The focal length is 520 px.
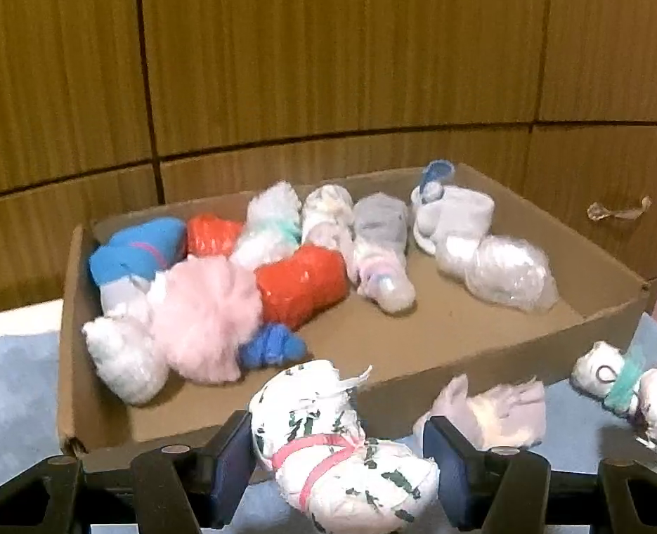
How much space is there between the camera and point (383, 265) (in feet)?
1.024

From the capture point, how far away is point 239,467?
11.6 cm

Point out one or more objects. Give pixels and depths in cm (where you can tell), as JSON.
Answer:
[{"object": "teal band", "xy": [623, 381]}, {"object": "pink band", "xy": [339, 456]}, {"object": "cardboard box", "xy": [487, 354], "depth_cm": 22.3}, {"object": "blue cloth", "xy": [2, 400], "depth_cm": 25.4}]

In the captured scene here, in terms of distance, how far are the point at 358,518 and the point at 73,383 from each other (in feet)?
0.485

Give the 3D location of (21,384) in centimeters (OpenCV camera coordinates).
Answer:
(-18.0, 6.6, 26.5)

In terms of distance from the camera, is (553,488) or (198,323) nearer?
(553,488)

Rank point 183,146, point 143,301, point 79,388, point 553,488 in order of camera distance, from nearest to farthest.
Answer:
point 553,488 → point 79,388 → point 143,301 → point 183,146

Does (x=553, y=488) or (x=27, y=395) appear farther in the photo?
(x=27, y=395)

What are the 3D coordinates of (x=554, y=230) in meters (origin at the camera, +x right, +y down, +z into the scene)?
(0.148, -0.026, 0.325)

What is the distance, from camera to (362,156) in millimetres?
404

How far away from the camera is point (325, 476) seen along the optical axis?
114 millimetres

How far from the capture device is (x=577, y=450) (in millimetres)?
222

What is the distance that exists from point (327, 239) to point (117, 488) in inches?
10.17

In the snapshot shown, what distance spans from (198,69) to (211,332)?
185 millimetres

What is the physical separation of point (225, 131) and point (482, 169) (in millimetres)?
228

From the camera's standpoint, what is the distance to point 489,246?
0.316m

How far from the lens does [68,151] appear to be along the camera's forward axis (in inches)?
12.65

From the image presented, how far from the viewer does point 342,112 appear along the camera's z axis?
37.9cm
